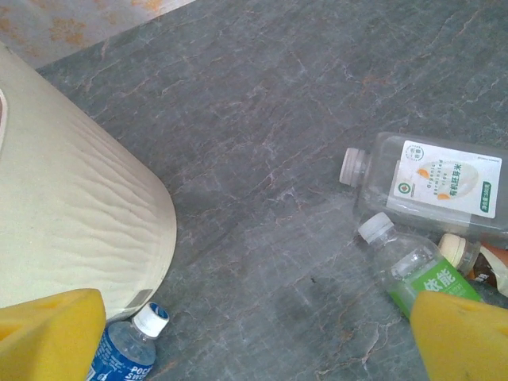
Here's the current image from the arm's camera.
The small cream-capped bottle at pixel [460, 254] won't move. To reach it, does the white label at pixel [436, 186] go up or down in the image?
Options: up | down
down

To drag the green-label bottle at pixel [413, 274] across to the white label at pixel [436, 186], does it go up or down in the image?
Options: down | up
up

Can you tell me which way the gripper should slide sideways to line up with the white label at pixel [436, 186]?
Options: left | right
right

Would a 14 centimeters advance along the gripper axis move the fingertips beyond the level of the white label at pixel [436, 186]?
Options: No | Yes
No

